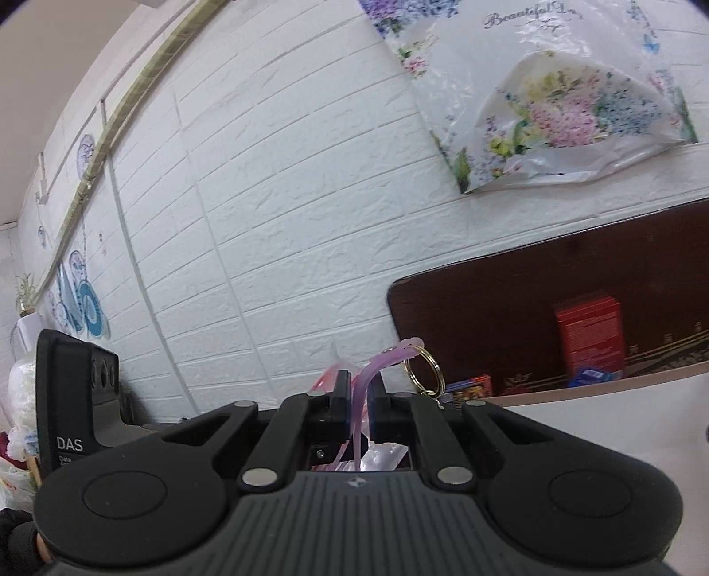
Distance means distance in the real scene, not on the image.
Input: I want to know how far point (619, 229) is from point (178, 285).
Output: 0.787 m
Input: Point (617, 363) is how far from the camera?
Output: 0.336 m
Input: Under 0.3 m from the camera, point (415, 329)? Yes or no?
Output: No
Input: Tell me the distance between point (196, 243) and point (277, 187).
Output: 0.218 m
